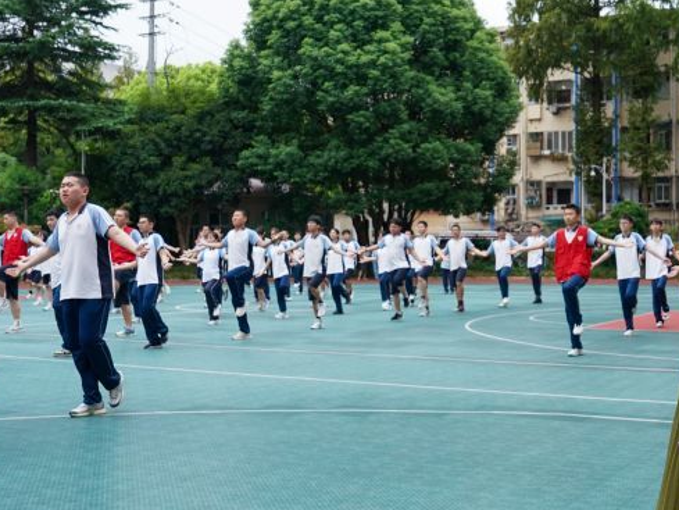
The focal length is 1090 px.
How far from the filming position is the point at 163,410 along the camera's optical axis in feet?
32.5

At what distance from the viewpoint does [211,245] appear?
73.0 ft

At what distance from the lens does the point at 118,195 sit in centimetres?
4839

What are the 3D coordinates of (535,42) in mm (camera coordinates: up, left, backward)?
(9124, -8448, -47146)

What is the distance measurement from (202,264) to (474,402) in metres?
12.8

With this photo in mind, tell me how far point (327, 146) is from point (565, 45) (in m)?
11.8

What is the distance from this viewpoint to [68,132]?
154 ft

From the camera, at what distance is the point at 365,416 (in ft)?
30.5

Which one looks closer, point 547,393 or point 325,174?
point 547,393

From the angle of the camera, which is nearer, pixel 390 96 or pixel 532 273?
pixel 532 273

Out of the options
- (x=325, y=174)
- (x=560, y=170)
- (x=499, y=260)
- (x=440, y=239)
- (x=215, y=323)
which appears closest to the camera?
(x=215, y=323)

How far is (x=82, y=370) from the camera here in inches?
380

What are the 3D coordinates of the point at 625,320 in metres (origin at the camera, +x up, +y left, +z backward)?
(-1.09, -4.80, -18.00)

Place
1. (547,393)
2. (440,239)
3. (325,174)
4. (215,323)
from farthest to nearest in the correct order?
(325,174) → (440,239) → (215,323) → (547,393)

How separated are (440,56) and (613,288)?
12.7 m

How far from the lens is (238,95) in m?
46.4

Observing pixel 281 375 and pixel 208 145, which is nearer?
pixel 281 375

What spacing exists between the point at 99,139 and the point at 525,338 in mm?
34282

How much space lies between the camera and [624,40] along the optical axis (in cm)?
4643

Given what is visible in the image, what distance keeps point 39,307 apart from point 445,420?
60.3 feet

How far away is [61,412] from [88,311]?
1.08 metres

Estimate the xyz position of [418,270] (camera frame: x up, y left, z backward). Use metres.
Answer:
(-0.33, -1.69, -23.09)

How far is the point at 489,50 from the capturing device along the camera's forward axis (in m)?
45.2
